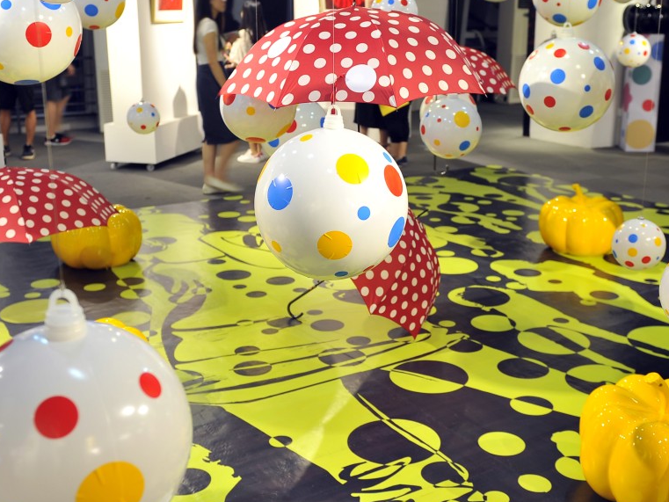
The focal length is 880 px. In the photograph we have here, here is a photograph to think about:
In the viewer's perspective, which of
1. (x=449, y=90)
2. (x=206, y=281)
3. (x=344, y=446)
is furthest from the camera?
(x=206, y=281)

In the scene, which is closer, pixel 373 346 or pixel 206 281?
pixel 373 346

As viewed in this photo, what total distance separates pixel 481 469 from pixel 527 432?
1.23 ft

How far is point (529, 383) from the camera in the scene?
4.20 metres

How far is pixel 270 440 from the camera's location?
372 centimetres

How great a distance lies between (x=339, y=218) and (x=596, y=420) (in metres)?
1.73

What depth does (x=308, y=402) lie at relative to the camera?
4.05 m

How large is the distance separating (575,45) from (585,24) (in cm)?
696

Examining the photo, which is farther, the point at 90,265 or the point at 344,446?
the point at 90,265

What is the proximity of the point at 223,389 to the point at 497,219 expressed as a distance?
3.71 meters

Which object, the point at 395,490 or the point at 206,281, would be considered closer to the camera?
the point at 395,490

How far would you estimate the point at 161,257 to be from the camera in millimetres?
6265

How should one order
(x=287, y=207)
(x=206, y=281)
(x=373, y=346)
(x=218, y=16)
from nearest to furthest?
(x=287, y=207), (x=373, y=346), (x=206, y=281), (x=218, y=16)

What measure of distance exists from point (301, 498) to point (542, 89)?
6.31ft

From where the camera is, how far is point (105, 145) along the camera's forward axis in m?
10.2

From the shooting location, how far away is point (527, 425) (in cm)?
380

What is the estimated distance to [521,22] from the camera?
14.8 m

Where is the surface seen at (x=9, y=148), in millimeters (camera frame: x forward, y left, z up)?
(9682, 3432, 1093)

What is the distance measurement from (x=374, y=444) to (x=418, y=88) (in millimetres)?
1518

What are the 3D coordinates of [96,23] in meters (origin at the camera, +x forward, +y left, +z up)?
(4.00, 1.05, 1.01)

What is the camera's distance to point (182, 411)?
1.41 metres

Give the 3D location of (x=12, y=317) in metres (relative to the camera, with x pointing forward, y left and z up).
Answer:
(5.15, 1.80, -0.37)

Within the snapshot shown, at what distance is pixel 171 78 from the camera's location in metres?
9.78
